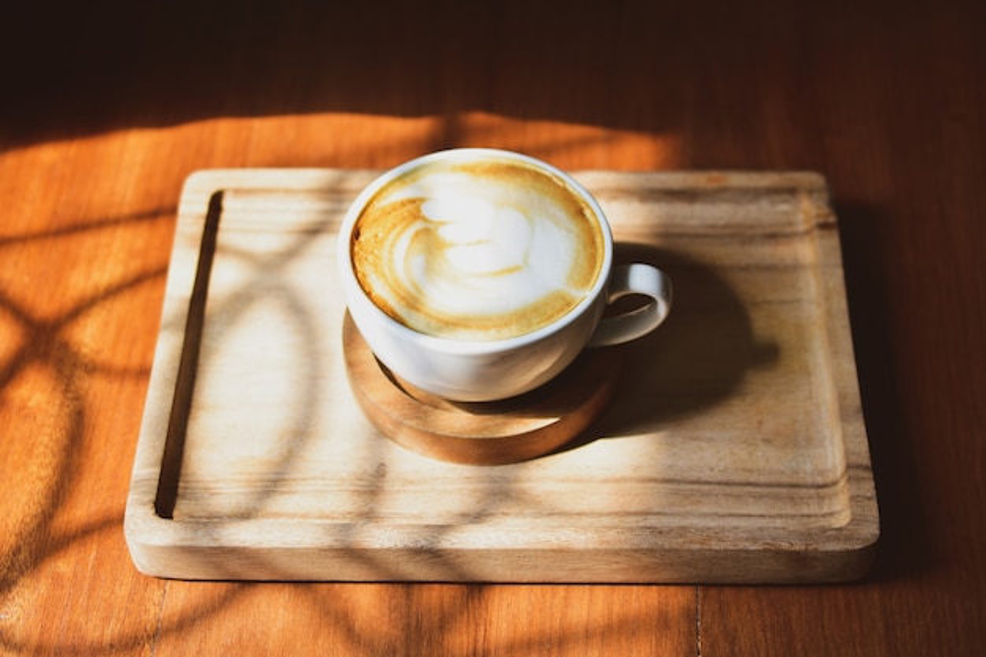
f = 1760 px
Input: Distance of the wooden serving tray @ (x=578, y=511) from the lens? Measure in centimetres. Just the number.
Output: 68.8
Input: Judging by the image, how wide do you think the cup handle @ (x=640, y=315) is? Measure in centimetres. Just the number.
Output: 2.4
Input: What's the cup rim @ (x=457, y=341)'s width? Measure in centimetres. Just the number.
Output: 10.1
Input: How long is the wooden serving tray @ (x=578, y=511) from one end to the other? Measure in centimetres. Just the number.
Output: 28.4
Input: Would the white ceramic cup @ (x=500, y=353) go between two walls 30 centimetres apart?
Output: Yes.
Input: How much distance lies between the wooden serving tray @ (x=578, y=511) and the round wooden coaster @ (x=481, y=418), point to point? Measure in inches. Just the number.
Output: 2.1
